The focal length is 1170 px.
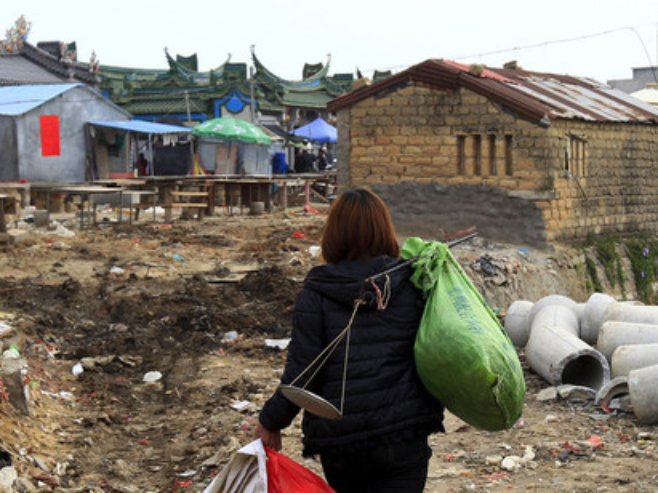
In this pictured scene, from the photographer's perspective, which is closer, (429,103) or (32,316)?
(32,316)

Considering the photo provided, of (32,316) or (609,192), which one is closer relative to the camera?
(32,316)

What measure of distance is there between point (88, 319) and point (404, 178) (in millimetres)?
5964

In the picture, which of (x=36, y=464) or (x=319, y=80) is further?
(x=319, y=80)

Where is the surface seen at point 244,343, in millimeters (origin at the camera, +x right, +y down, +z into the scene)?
(-853, 977, 11842)

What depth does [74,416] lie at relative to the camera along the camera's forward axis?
9576 millimetres

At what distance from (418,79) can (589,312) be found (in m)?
5.65

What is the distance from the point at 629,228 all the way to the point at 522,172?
377 centimetres

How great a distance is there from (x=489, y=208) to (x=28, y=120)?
15.0 meters

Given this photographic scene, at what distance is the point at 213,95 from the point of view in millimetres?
36553

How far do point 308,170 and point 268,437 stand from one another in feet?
110

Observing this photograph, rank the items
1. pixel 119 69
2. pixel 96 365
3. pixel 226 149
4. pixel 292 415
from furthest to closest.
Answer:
pixel 119 69 → pixel 226 149 → pixel 96 365 → pixel 292 415

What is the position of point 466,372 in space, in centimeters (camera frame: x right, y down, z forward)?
(46, 42, 391)

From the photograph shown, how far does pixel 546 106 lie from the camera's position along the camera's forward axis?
16064mm

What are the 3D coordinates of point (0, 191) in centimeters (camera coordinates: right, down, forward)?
(-613, -102, 2241)

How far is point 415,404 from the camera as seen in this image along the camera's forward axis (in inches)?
157

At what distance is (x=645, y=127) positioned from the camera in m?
19.5

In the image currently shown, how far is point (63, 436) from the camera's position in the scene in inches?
352

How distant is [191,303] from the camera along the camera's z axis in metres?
13.1

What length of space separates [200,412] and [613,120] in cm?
1054

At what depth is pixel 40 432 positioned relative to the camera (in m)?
8.73

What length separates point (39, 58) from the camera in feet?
128

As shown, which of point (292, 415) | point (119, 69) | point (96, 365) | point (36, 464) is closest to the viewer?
point (292, 415)
